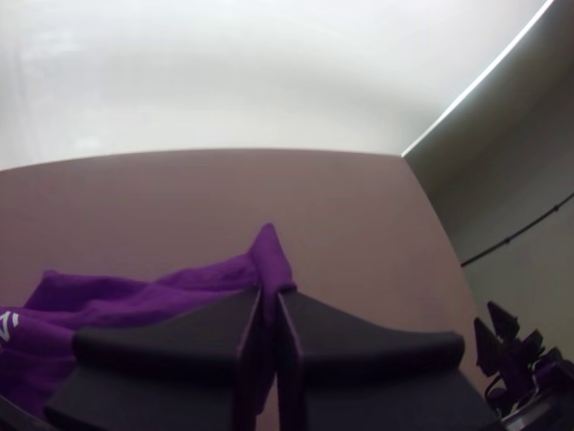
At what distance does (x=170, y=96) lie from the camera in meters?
0.433

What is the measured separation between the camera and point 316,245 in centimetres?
44.6

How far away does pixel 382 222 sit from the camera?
1.845 feet

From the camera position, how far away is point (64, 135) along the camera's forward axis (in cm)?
37.0

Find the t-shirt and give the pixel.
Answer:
(127,299)

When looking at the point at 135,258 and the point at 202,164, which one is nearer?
the point at 135,258

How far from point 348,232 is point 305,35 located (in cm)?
37.8

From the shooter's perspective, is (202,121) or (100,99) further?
(202,121)

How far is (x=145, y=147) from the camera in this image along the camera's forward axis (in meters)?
0.503

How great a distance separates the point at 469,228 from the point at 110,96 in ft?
6.765

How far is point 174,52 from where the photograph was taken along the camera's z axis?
360mm

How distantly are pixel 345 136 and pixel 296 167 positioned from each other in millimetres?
333

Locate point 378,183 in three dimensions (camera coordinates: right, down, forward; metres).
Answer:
(0.219, -0.075, 0.632)

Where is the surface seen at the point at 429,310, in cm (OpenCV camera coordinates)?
(30.4, 19.8, 50.1)

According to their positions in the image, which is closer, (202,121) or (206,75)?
(206,75)

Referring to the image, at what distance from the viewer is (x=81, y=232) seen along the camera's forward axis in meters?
0.279

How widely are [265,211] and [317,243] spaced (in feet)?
0.331

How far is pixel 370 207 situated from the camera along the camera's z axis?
567 mm
